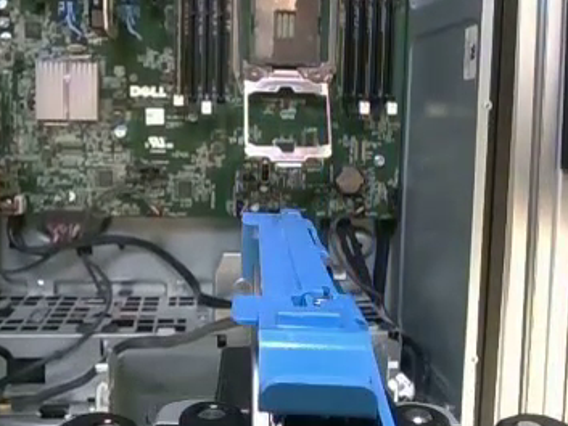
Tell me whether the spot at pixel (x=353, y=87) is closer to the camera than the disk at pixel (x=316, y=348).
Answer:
no
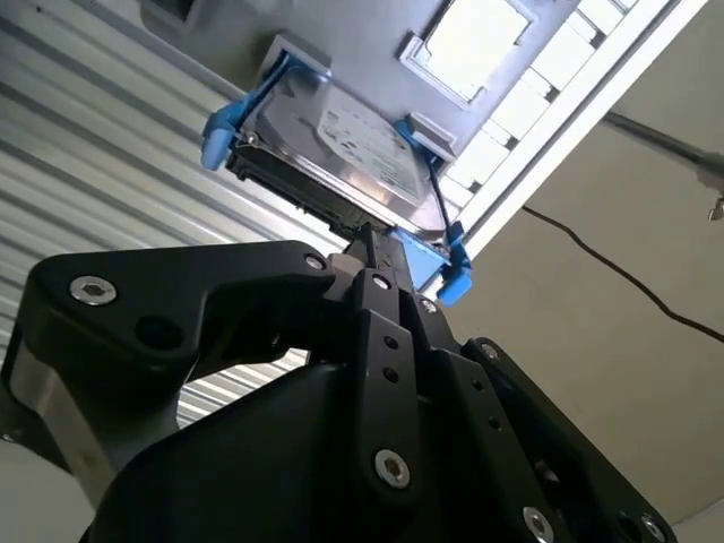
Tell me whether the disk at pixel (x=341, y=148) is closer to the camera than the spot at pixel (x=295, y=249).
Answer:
no
